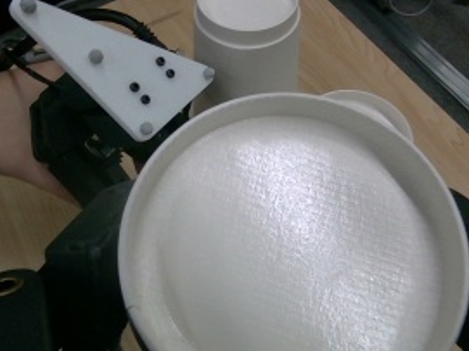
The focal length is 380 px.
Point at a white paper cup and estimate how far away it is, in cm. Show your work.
Location: (248, 7)
Endpoints: (194, 44), (298, 44)
Span in the image = 298 - 194 = 104 px
Physical span: about 6.3 cm
Distance from the camera = focal length * physical span / span in the image = 380 * 6.3 / 104 = 23.0 cm
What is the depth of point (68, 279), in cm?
6.8
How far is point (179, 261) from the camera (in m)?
0.07
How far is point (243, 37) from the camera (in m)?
0.21
